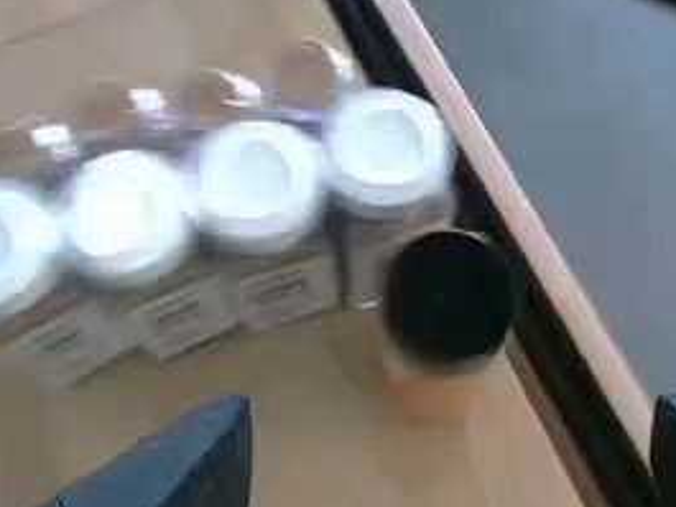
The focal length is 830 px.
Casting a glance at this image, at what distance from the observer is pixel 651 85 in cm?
143.9

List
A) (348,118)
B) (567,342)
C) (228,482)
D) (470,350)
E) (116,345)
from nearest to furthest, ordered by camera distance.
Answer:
(228,482), (470,350), (348,118), (116,345), (567,342)

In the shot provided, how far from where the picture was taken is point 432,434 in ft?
1.143

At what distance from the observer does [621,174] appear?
1.373m

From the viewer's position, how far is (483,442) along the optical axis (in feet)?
1.138

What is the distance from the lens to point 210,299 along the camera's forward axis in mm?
313

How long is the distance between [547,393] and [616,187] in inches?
42.43

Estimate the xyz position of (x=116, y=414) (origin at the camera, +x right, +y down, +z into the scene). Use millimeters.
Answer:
(-95, 69, 355)

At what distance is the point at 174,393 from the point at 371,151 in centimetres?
14.7

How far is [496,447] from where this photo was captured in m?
0.346

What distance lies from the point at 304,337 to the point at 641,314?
1.042 metres

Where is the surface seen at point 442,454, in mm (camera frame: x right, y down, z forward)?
(45, 86, 345)

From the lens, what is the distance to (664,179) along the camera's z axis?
1368 mm

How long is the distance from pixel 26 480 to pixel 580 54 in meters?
1.301

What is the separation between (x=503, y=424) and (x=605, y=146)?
114.3cm

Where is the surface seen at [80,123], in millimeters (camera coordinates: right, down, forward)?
(-106, -53, 346)

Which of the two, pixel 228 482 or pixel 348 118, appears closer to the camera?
pixel 228 482

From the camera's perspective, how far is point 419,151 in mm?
280

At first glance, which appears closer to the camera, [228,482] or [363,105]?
[228,482]

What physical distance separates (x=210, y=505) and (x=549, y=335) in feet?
1.073

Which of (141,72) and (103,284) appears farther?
(141,72)

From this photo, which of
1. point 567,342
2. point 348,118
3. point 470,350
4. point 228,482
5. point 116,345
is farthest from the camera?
point 567,342

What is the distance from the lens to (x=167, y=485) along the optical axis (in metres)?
0.077
